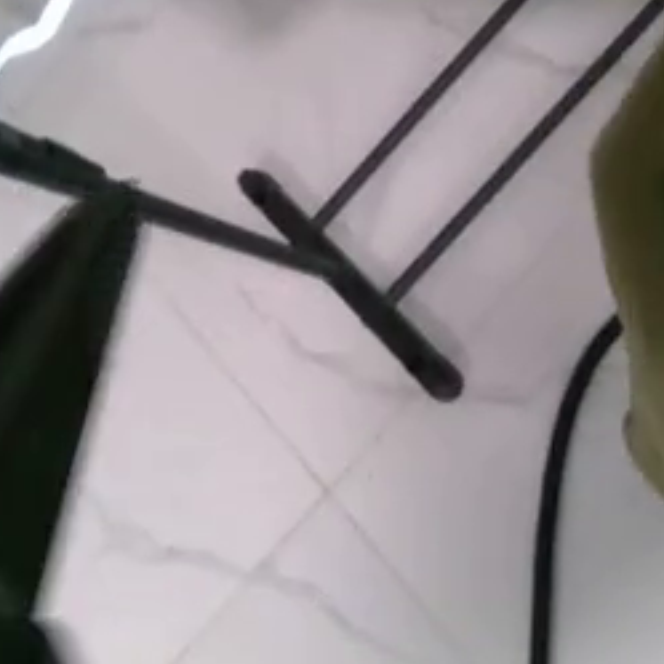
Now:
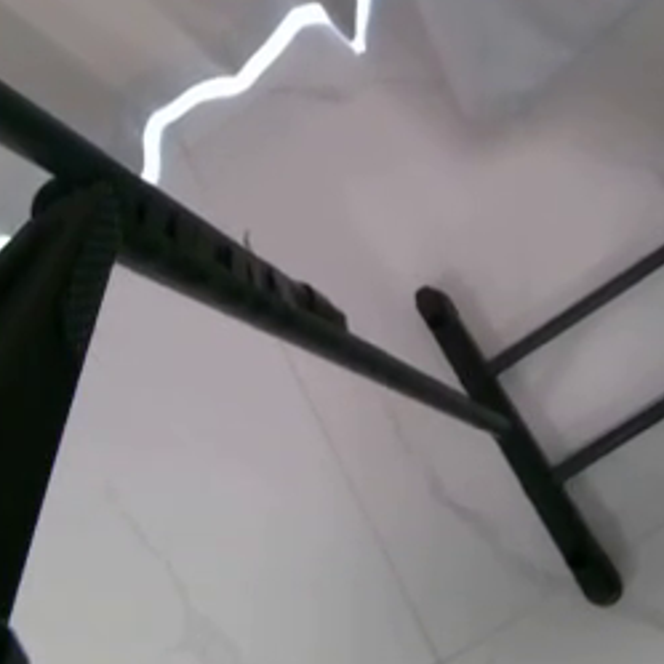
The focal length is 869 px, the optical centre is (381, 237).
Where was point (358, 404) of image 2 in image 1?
[212, 290]
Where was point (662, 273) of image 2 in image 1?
[445, 100]
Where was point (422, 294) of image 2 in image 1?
[244, 177]
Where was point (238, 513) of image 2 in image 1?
[129, 418]
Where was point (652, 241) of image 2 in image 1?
[431, 75]
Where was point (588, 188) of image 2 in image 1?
[369, 44]
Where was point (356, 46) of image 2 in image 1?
out of view
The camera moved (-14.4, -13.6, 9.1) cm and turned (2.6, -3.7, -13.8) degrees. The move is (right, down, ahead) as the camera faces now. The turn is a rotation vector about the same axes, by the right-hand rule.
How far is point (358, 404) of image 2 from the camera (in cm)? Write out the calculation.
Match in image 1: (212, 290)
Lens distortion: small
Without the rotation = (212, 290) rotated by (-2.6, 3.7, 13.8) degrees = (256, 294)
Shift in y = 294 - 404 = -110 px
Pixels from centre = 294 - 237 = 57 px
Depth = (focal length * move down - pixels from centre * move ahead) / shift = (869 * (-13.6) - 57 * 9.1) / (-110) = (-11818.4 - 518.7) / (-110) = -12337.1 / (-110) = 112.2 cm
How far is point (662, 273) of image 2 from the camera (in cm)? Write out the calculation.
Match in image 1: (445, 100)
Lens distortion: small
Without the rotation = (445, 100) rotated by (-2.6, 3.7, 13.8) degrees = (527, 165)
Shift in x = 527 - 662 = -135 px
Pixels from centre = 527 - 381 = 146 px
Depth = (focal length * move right - pixels from centre * move ahead) / shift = (869 * (-14.4) - 146 * 9.1) / (-135) = (-12513.6 - 1328.6) / (-135) = -13842.2 / (-135) = 102.5 cm
